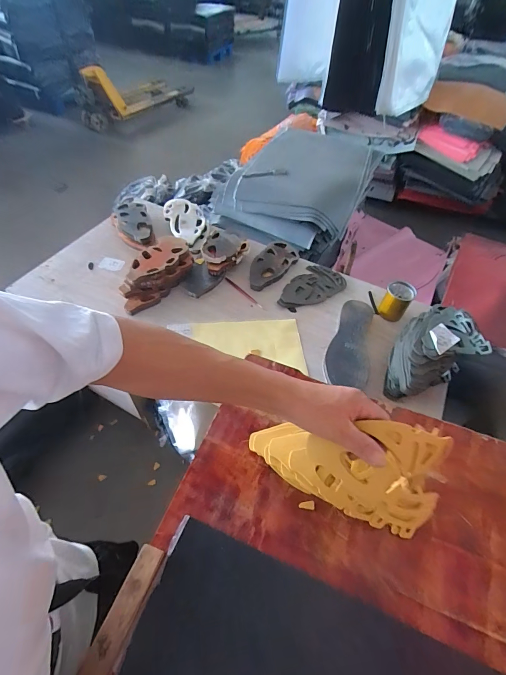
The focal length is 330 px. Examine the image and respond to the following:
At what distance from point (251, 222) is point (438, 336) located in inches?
49.51

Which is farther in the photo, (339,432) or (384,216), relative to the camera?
(384,216)

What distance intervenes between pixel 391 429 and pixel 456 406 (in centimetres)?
120.6

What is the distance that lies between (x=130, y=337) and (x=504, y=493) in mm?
622

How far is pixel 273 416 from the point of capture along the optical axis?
600 millimetres

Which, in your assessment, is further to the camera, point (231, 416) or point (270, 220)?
point (270, 220)

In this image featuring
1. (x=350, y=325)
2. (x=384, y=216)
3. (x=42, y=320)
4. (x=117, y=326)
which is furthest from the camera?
(x=384, y=216)

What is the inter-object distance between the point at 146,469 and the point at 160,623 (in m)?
1.033

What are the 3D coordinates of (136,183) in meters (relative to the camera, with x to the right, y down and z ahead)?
(-0.821, -1.081, 2.310)

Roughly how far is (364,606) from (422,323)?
0.562m

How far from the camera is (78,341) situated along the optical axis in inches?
12.15

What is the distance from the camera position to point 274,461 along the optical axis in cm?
52.1

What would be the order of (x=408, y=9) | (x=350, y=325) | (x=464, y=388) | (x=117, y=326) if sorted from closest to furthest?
(x=117, y=326)
(x=408, y=9)
(x=350, y=325)
(x=464, y=388)

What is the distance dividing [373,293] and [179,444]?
80.6 cm

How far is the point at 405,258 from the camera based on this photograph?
6.244ft

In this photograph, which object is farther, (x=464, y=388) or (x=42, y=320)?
(x=464, y=388)

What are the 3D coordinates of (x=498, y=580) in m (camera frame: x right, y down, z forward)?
(0.342, 0.337, 0.458)

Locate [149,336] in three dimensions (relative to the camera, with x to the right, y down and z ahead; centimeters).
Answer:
(-11.7, -0.2, 37.0)

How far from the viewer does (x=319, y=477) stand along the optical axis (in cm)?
50.3

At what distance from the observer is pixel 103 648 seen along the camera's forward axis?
38.9 centimetres

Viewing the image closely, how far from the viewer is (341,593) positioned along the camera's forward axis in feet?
1.462

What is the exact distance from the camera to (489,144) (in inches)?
81.19

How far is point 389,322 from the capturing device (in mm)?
940
